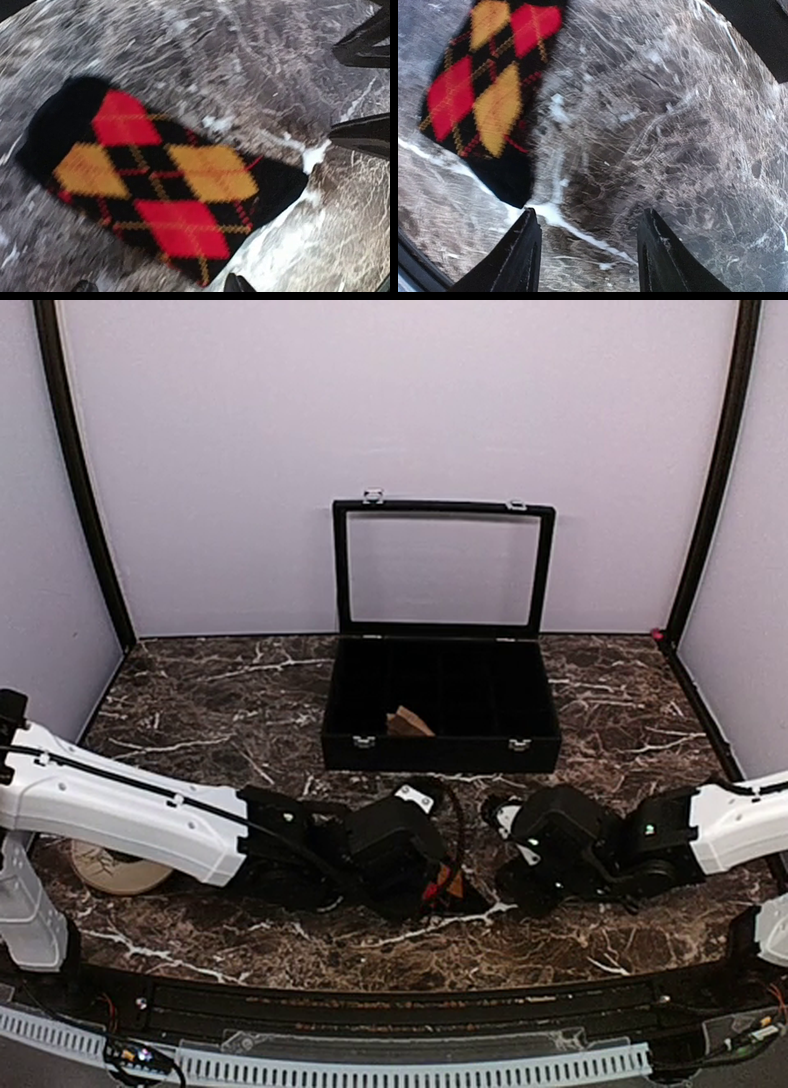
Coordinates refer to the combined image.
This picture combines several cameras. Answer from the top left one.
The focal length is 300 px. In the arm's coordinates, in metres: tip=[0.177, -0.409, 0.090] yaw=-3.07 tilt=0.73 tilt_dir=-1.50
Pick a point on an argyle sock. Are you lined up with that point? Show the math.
Argyle sock: pixel (162, 185)
Going straight down, the gripper lands at: (159, 262)
Gap right in the picture ≈ 0.002 m
Gap up in the picture ≈ 0.046 m
Picture right, in the arm's axes = (cos(yaw), sin(yaw)) = (cos(-3.07), sin(-3.07)) = (-0.997, -0.072)
Picture up, in the arm's axes = (-sin(yaw), cos(yaw)) = (0.072, -0.997)
Move = gap right · picture right + gap up · picture up = 0.002 · (-0.997, -0.072) + 0.046 · (0.072, -0.997) = (0.001, -0.046) m
Goal = tip + move = (0.177, -0.409) + (0.001, -0.046) = (0.178, -0.455) m
Length of the move = √(0.001² + (-0.046)²) = 0.046 m
Lined up (within 0.02 m)? 0.046 ≥ 0.02, so no
